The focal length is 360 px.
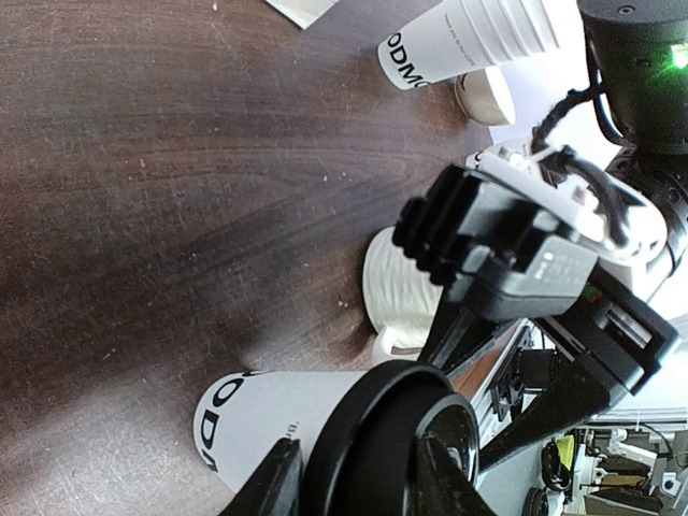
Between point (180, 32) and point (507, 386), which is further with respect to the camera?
point (507, 386)

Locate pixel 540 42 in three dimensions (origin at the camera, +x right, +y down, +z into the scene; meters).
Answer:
(0.164, -0.200, 0.248)

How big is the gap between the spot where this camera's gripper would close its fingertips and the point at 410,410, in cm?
2.0

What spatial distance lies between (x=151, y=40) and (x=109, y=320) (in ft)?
0.519

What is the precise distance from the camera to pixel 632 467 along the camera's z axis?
0.905 metres

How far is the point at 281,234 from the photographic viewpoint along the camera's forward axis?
22.1 centimetres

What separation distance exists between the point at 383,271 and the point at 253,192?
0.106 m

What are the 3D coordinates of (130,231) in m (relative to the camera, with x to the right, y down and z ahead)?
(-0.107, -0.018, 0.151)

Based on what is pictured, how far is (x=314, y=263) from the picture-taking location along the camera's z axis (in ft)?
0.788

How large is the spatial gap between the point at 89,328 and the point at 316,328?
0.459ft

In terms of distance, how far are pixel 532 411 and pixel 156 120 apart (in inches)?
8.77

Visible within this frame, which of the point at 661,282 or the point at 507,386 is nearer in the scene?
the point at 661,282

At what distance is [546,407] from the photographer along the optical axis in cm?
11.4

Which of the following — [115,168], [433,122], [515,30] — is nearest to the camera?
[115,168]

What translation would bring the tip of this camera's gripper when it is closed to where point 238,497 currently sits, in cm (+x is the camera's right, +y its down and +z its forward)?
(-2.5, -0.5, -3.0)

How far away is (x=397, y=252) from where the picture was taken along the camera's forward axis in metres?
0.256

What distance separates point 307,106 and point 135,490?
0.268 m

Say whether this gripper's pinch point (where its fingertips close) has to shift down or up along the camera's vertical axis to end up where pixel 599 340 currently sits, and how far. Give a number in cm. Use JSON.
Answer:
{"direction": "up", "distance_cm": 2.7}

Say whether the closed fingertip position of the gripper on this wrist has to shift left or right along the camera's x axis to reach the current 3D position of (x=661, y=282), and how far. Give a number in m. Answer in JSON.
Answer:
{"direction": "right", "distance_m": 0.130}

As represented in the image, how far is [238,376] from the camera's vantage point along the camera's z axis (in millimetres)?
174

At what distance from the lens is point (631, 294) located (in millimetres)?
109

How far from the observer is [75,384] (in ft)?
0.400

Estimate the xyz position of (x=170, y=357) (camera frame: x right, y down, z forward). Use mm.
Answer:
(-91, 44, 159)

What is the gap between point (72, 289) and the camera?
0.127 m

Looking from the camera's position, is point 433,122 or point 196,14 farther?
point 433,122

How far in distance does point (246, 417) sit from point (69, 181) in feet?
0.436

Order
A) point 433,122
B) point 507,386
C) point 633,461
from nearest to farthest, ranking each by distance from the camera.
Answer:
point 433,122 < point 507,386 < point 633,461
